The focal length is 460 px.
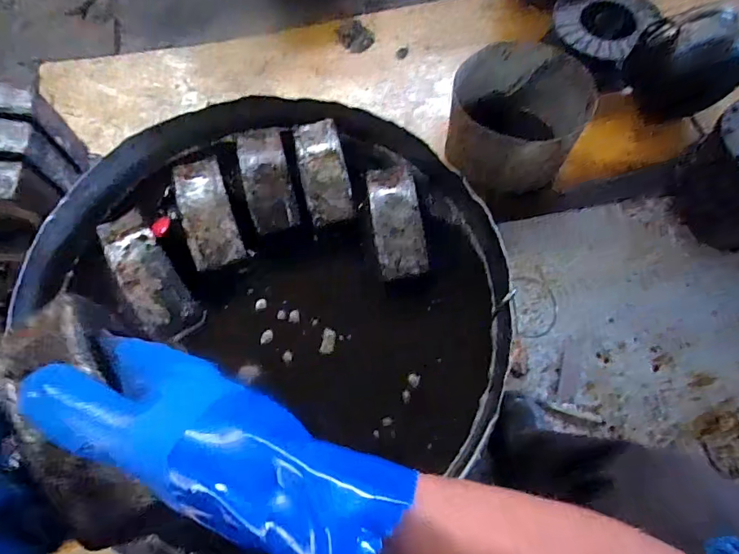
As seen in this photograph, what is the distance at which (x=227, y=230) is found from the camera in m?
0.573

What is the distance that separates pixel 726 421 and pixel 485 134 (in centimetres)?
75.3

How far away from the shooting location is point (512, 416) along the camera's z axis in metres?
0.794

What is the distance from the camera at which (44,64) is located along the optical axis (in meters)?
1.199

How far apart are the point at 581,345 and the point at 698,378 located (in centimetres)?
25.4

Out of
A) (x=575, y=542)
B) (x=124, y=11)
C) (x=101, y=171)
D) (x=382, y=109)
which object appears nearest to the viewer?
(x=575, y=542)

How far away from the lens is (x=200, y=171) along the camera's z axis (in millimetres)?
596

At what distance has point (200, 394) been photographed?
244 millimetres

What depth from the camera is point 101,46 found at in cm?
124.9

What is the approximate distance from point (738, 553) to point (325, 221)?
0.480m

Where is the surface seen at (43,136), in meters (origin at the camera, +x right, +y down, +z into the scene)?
(-0.524, -0.226, 0.737)

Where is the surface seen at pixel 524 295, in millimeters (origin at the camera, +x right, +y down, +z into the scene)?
(318, 38, 942)

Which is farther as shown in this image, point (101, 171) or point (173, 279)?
point (101, 171)

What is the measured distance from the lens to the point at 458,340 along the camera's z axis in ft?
2.033

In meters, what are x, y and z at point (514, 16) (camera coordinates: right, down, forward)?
(0.417, -0.748, 1.318)

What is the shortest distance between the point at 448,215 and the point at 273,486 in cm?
49.4

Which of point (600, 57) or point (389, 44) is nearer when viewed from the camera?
point (600, 57)

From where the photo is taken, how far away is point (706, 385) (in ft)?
3.068

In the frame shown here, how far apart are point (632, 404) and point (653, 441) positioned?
7.4cm

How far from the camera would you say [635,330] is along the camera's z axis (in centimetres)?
96.1

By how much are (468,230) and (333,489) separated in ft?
1.552

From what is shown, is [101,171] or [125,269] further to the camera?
[101,171]

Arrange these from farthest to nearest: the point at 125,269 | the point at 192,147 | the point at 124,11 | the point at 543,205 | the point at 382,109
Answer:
the point at 124,11 > the point at 382,109 > the point at 543,205 > the point at 192,147 > the point at 125,269
